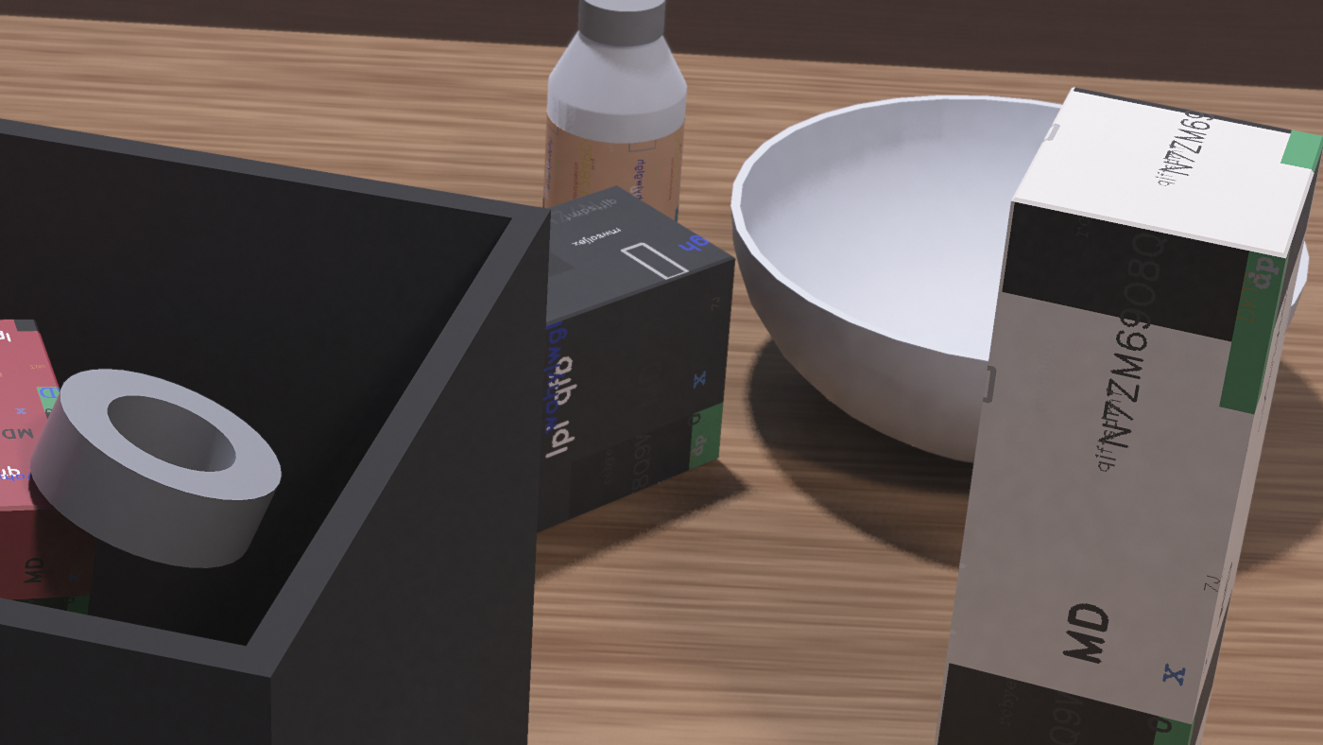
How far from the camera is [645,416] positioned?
2.851 ft

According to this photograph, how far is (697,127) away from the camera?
111.6 centimetres

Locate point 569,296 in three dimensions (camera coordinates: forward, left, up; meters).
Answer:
(0.835, 0.028, 0.023)

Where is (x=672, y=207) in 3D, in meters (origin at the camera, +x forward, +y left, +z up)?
(0.978, -0.004, 0.059)

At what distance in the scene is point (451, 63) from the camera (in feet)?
3.786

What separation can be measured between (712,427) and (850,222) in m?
0.127

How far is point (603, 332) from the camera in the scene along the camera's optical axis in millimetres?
838

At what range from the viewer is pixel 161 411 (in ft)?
2.146

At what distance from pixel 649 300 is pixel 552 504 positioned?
7.2 centimetres

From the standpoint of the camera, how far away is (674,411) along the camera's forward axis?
2.878ft

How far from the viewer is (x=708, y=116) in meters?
1.125

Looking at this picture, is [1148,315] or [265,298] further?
[265,298]

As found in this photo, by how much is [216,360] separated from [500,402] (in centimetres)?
9.6

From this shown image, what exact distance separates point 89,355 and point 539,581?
17.3 centimetres

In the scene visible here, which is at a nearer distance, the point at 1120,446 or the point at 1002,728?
the point at 1120,446

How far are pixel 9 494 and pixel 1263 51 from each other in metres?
2.275

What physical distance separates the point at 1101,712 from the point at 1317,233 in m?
0.421

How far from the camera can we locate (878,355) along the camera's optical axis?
847mm

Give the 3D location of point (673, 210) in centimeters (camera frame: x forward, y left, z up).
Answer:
(97.9, -0.4, 5.8)

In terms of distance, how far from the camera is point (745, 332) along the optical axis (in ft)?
3.201
